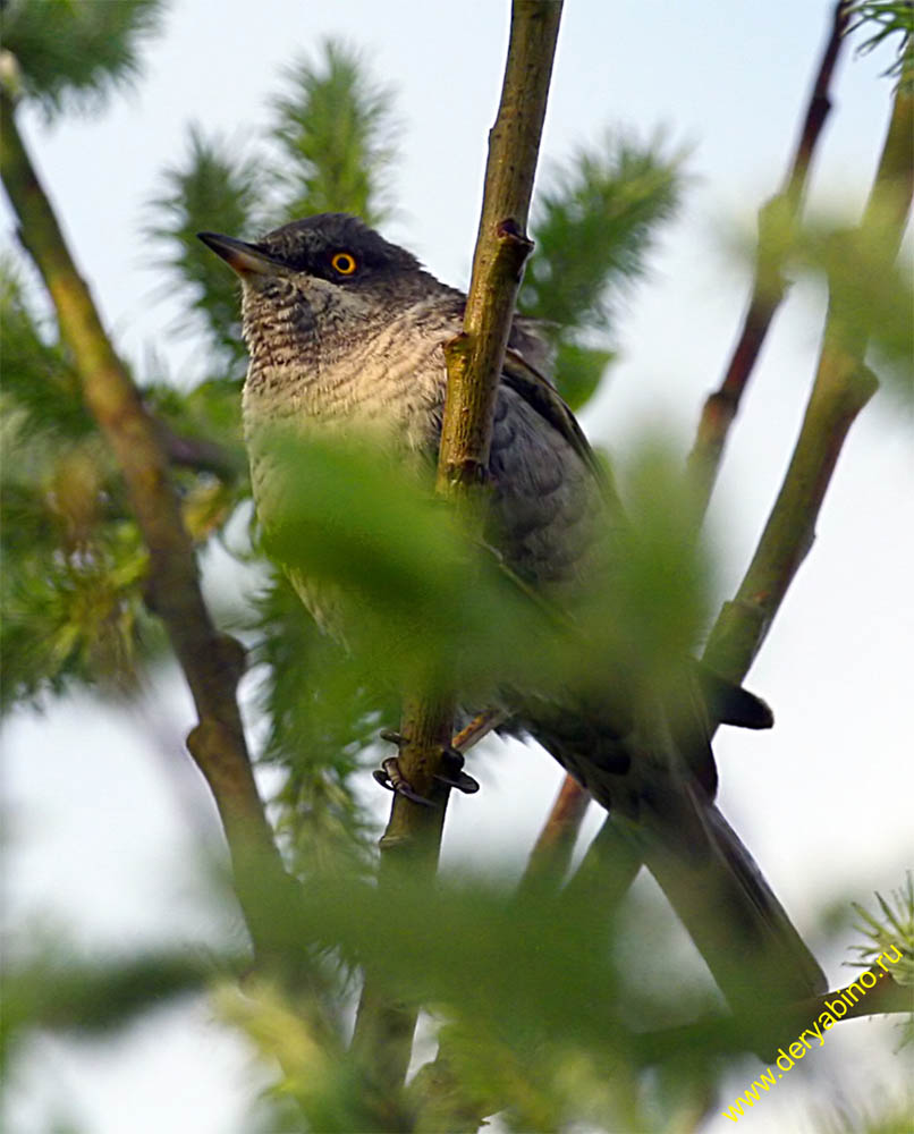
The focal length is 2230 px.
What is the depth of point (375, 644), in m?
0.191
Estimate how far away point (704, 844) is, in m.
0.372
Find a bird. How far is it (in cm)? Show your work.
Location: (544, 531)
Opposite edges: (284, 225), (811, 990)
Size in pixels = √((811 - 284)² + (990 - 225)²) = 929 px
Actual size ≈ 15.0 cm
Distance = focal length × actual size / size in pixels = 2230 × 15.0 / 929 = 36.0 cm
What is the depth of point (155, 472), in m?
0.306
